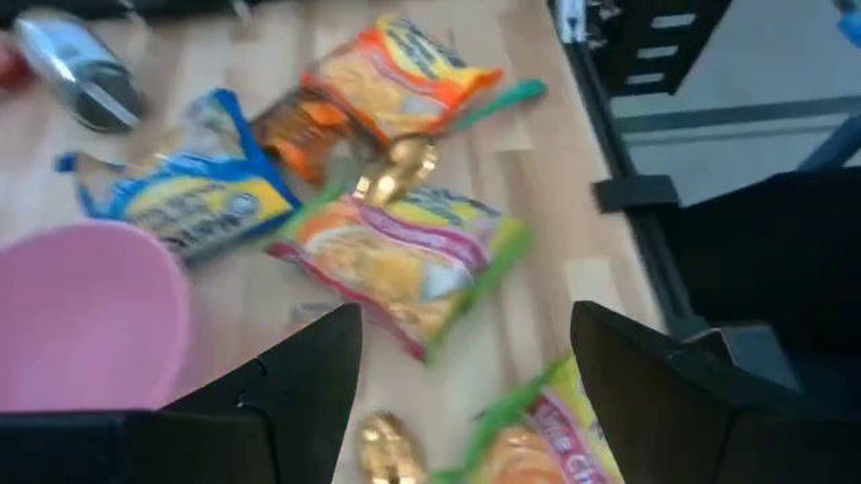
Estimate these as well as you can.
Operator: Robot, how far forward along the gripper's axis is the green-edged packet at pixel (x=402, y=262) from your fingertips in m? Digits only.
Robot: 0.138
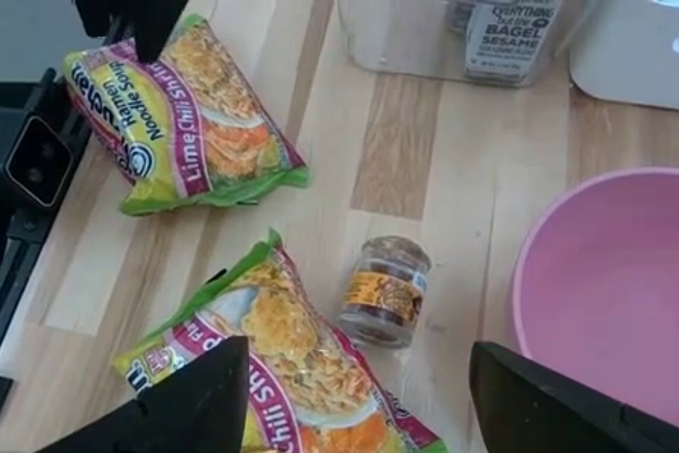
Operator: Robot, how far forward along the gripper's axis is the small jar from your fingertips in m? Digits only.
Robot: 0.138
